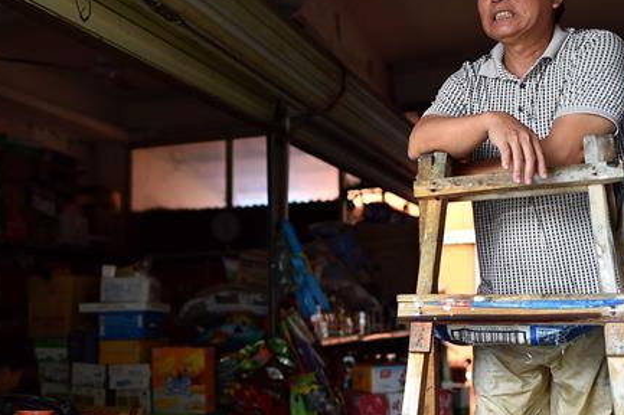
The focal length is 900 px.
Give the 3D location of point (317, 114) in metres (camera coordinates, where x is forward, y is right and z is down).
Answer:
(5.51, 0.03, -0.55)

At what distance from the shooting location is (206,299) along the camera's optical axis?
5.79m

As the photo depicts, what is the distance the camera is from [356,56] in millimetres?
7942

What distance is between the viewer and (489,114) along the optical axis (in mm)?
2132

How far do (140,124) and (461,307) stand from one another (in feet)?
25.8

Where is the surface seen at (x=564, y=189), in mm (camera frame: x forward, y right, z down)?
(2095, 562, -36)

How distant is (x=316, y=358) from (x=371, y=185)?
3.05 meters

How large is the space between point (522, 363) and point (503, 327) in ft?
1.18

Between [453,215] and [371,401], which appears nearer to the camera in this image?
[371,401]

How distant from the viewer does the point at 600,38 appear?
7.68ft

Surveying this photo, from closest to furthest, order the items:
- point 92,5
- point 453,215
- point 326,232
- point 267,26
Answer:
1. point 92,5
2. point 267,26
3. point 326,232
4. point 453,215

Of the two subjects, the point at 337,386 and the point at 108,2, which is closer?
the point at 108,2

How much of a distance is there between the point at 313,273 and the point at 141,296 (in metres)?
1.18

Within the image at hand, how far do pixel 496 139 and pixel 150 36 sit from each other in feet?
6.64

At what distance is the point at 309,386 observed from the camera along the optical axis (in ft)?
17.1

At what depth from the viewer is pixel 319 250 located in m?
6.52

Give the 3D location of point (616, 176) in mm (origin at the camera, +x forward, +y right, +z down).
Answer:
(2043, 656, -63)

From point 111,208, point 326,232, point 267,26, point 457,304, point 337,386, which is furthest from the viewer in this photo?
point 111,208

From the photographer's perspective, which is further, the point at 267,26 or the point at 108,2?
the point at 267,26

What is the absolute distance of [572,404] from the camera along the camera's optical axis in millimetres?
2424

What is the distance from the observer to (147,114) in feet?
31.2

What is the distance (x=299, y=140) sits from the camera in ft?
18.3

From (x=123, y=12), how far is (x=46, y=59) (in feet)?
15.3
